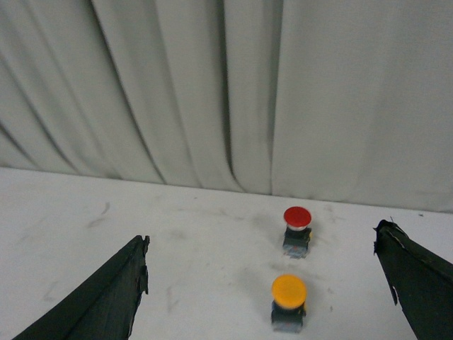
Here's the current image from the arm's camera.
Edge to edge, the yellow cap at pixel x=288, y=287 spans 4cm.
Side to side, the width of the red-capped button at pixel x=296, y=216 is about 4cm.
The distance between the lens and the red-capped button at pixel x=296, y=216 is 39cm.
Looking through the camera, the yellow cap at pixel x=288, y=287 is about 31cm away.
